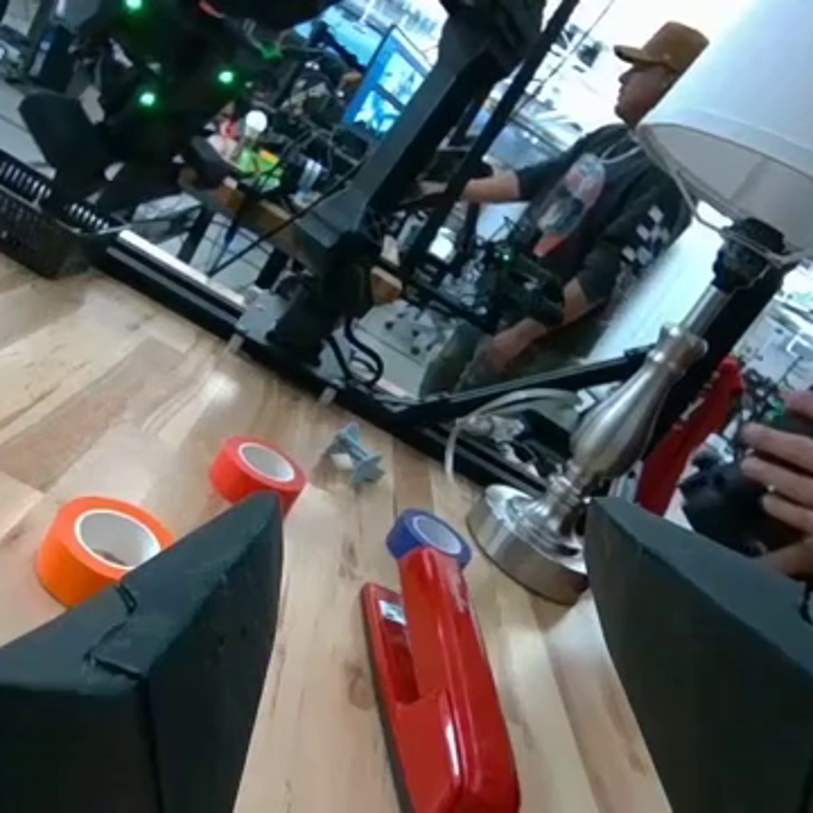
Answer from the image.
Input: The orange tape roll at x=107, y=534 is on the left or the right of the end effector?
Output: left
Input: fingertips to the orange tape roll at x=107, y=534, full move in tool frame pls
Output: left: 14.3 cm, down: 12.6 cm, forward: 22.5 cm
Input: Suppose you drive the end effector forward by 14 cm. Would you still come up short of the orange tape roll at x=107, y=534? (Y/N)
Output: Y
